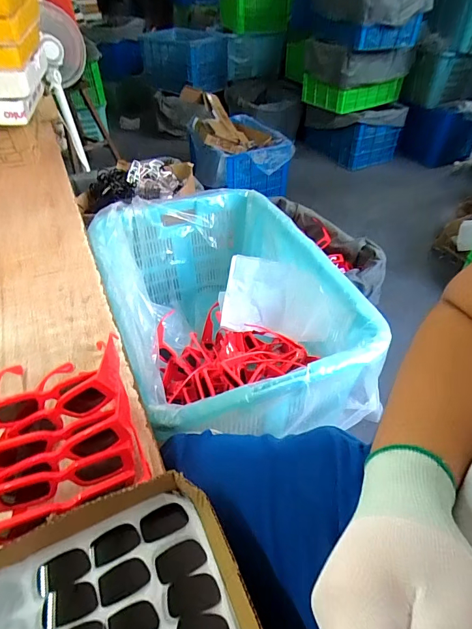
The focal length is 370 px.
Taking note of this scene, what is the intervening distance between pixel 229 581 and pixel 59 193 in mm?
980

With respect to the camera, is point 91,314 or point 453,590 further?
point 91,314

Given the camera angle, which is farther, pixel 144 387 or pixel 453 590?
pixel 144 387

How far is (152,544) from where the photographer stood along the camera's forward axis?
393 mm

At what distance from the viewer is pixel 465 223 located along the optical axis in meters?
1.700

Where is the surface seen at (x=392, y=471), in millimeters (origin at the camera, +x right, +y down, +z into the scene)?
(100, 101, 239)

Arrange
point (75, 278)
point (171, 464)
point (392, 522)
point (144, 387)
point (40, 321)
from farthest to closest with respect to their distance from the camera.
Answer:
1. point (75, 278)
2. point (40, 321)
3. point (144, 387)
4. point (171, 464)
5. point (392, 522)

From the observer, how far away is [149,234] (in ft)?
3.433

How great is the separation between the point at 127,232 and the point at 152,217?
0.079m

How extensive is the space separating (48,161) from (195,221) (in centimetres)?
55.8

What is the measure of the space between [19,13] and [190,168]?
0.797 meters

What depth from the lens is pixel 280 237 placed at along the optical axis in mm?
952

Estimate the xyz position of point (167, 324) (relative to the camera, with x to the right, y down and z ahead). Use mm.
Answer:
(-187, 28, 1028)

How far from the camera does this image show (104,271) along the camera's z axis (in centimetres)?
77.2

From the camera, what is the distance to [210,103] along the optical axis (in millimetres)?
2311

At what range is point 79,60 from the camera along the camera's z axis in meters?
1.891

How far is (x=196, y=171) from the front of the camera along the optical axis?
2.361 m

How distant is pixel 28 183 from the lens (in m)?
1.047

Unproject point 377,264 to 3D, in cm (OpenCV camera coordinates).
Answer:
(53.3, -18.7, 140.7)

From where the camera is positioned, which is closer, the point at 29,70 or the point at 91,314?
the point at 91,314

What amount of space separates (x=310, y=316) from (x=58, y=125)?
2.228m

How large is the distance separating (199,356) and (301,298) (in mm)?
347

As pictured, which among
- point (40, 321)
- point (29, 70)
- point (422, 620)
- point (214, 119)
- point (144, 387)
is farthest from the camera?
point (214, 119)
